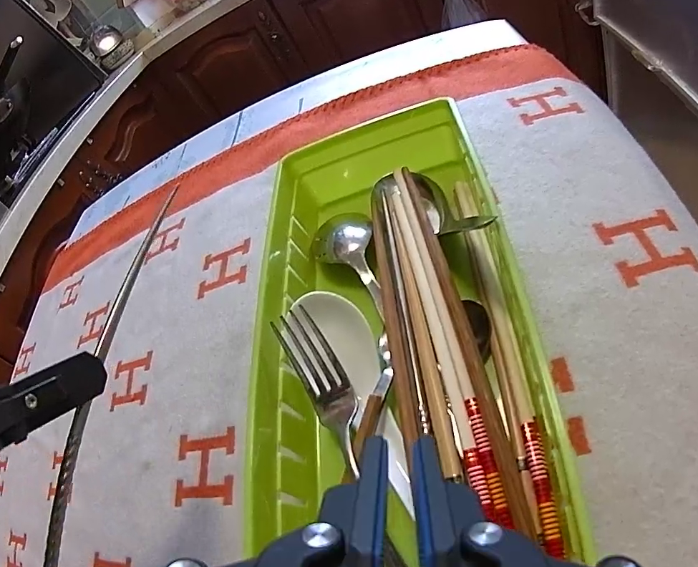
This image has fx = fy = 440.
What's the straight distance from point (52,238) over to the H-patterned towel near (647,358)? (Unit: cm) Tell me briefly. Best guess: 81.9 cm.
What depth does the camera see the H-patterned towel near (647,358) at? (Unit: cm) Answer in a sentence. It's about 15.4 cm away.
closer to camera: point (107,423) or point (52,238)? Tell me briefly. Point (107,423), by the look of it.
